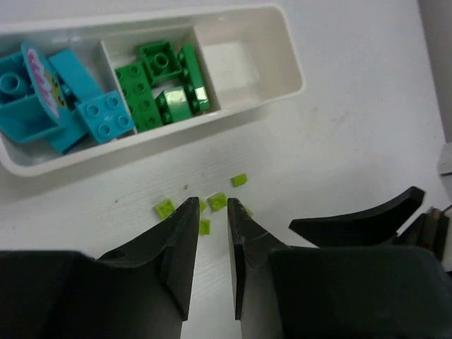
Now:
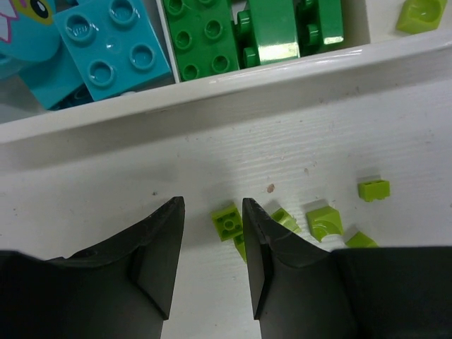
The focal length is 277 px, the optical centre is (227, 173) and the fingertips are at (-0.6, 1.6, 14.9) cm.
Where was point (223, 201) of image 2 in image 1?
[160, 199]
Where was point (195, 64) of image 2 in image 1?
[137, 122]
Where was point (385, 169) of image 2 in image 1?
[242, 168]
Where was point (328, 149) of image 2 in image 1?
[212, 161]
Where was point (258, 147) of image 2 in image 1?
[174, 164]
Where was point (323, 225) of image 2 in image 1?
[217, 202]
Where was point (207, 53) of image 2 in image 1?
[143, 116]
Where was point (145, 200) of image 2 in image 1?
[111, 206]
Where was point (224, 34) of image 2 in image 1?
[152, 107]
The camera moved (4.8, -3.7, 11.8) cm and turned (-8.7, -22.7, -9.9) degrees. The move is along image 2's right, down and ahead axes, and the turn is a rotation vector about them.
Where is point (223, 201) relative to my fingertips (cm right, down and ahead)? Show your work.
Same point in image 1: (160, 199)
Lens distortion: small
Without the rotation = (160, 199) rotated by (8.7, 22.7, 9.9) degrees = (271, 154)
Parallax in x = 271 - 223 = 48 px
Pixels from centre = 271 - 227 = 44 px
Depth = (focal length * move right - pixels from centre * move ahead) / parallax = (277 * 4.8 - 44 * 11.8) / 48 = (1329.6 - 519.2) / 48 = 810.4 / 48 = 16.9 cm
Right of the camera = (x - centre x) * depth / focal length = (223 - 227) * 16.9 / 277 = -0.2 cm
Down from the camera = (y - centre y) * depth / focal length = (201 - 173) * 16.9 / 277 = 1.7 cm
Offset = (right, down, depth) - fingertips = (-0.2, 1.7, 16.9) - (-0.6, 1.6, 14.9) = (0.4, 0.1, 2.0) cm
Between the fingers? maybe
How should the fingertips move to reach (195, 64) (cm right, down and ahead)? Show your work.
Same point in image 1: (137, 122)
Lens distortion: small
Without the rotation = (137, 122) rotated by (8.7, 22.7, 9.9) degrees = (262, 74)
Parallax in x = 262 - 195 = 67 px
Pixels from centre = 262 - 227 = 35 px
Depth = (focal length * move right - pixels from centre * move ahead) / parallax = (277 * 4.8 - 35 * 11.8) / 67 = (1329.6 - 413) / 67 = 916.6 / 67 = 13.7 cm
Right of the camera = (x - centre x) * depth / focal length = (195 - 227) * 13.7 / 277 = -1.6 cm
Down from the camera = (y - centre y) * depth / focal length = (64 - 173) * 13.7 / 277 = -5.4 cm
Offset = (right, down, depth) - fingertips = (-1.6, -5.4, 13.7) - (-0.6, 1.6, 14.9) = (-1.0, -7.0, -1.2) cm
Between the fingers? no
